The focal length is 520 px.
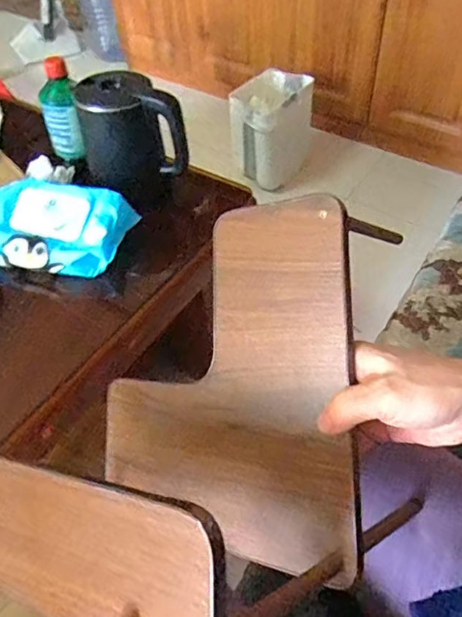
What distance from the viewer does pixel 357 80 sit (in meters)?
1.59

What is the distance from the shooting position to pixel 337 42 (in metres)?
1.55

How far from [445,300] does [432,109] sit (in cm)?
98.0

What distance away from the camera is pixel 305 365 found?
0.39 m

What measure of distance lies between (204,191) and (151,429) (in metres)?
0.44

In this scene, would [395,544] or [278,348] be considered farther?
[395,544]

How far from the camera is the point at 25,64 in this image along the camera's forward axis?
7.576 feet

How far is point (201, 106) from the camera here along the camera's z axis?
1.90 m

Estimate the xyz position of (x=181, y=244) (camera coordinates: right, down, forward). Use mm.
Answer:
(-82, -108, 861)

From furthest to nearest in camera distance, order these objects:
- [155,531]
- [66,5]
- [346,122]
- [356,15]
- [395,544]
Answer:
1. [66,5]
2. [346,122]
3. [356,15]
4. [395,544]
5. [155,531]

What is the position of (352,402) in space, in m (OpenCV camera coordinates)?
(0.081, 0.061, 0.345)

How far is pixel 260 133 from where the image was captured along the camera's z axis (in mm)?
1380

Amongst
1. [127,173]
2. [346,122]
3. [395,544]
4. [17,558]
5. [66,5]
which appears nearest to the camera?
[17,558]

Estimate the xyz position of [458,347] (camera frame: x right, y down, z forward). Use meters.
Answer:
(0.313, 0.053, 0.704)

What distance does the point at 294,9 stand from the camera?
1614mm

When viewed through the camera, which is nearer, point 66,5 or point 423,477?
point 423,477

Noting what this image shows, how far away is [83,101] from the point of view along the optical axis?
71.2 centimetres

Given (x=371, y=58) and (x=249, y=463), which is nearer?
(x=249, y=463)

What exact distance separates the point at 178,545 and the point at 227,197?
62.9 centimetres

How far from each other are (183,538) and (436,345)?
541mm

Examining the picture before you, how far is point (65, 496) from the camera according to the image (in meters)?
0.34

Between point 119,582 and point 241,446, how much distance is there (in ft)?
0.49

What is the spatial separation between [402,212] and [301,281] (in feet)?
4.47
